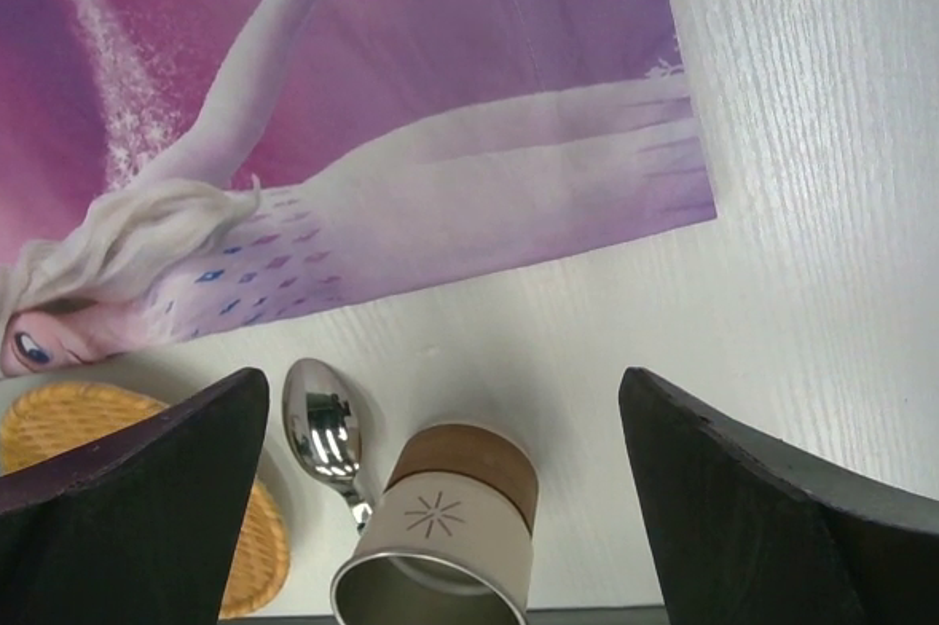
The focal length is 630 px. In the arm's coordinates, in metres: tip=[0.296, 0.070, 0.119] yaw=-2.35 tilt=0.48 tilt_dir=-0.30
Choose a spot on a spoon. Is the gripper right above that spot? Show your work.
Spoon: pixel (321, 416)
Spot straight below the gripper: (507, 232)
Error right in the picture ≈ -0.086 m
Error up in the picture ≈ -0.102 m
Picture right, in the arm's axes = (cos(yaw), sin(yaw)) = (cos(-2.35), sin(-2.35)) = (-0.703, -0.711)
Picture up, in the arm's axes = (-sin(yaw), cos(yaw)) = (0.711, -0.703)
Move = error right · picture right + error up · picture up = -0.086 · (-0.703, -0.711) + (-0.102) · (0.711, -0.703) = (-0.012, 0.133) m
Goal = tip + move = (0.296, 0.070) + (-0.012, 0.133) = (0.284, 0.203) m
Length of the move = √((-0.012)² + 0.133²) = 0.134 m
Lined up (within 0.02 m)? 0.134 ≥ 0.02, so no
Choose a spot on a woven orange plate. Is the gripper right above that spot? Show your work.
Woven orange plate: pixel (59, 416)
Spot straight below the gripper: (507, 232)
Error right in the picture ≈ -0.236 m
Error up in the picture ≈ -0.124 m
Picture right, in the arm's axes = (cos(yaw), sin(yaw)) = (cos(-2.35), sin(-2.35)) = (-0.703, -0.711)
Picture up, in the arm's axes = (-sin(yaw), cos(yaw)) = (0.711, -0.703)
Move = error right · picture right + error up · picture up = -0.236 · (-0.703, -0.711) + (-0.124) · (0.711, -0.703) = (0.078, 0.255) m
Goal = tip + move = (0.296, 0.070) + (0.078, 0.255) = (0.374, 0.325) m
Length of the move = √(0.078² + 0.255²) = 0.267 m
Lined up (within 0.02 m)? 0.267 ≥ 0.02, so no
